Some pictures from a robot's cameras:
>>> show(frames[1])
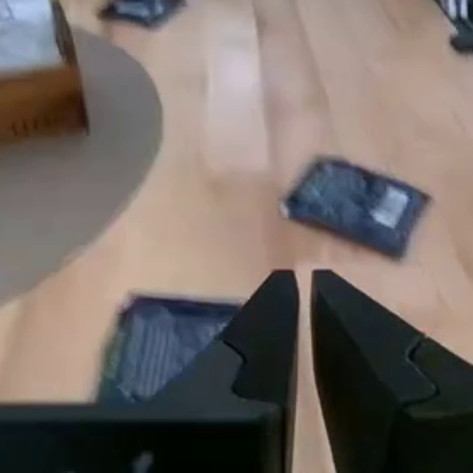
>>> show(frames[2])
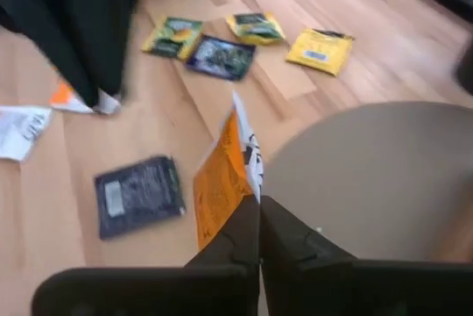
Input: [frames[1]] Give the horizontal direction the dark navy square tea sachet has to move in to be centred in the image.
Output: left
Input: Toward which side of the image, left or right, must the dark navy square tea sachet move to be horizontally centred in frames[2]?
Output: right
